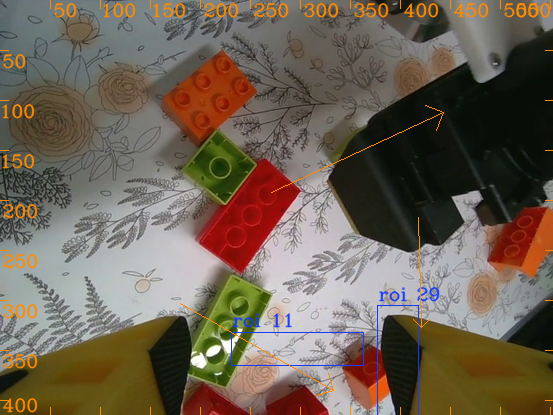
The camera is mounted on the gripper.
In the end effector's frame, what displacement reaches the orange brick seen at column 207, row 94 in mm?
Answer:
44 mm to the left, 46 mm up and 135 mm forward
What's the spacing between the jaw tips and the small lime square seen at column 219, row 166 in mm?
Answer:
roughly 126 mm
